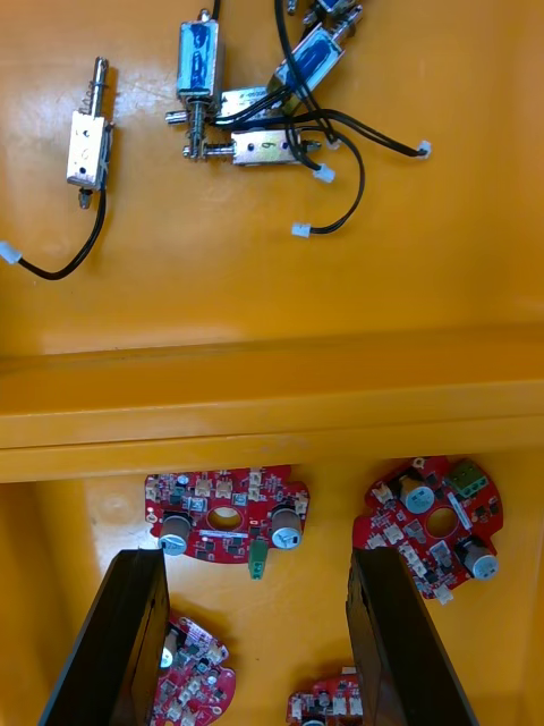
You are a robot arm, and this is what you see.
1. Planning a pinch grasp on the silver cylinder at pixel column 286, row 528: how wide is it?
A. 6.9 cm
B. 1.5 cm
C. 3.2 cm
B
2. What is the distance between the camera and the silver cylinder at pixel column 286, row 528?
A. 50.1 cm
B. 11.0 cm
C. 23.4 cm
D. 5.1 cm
C
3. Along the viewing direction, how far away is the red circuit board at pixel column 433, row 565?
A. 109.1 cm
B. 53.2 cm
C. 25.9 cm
C
